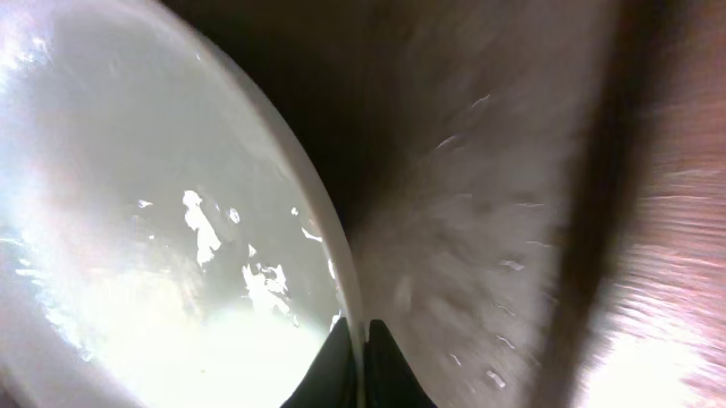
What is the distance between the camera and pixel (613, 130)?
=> It's about 9.6 centimetres away.
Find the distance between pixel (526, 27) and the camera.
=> The depth is 9.6 centimetres.
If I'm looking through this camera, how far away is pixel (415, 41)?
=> Depth: 10.3 centimetres.
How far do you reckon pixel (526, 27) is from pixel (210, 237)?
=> roughly 11.4 centimetres
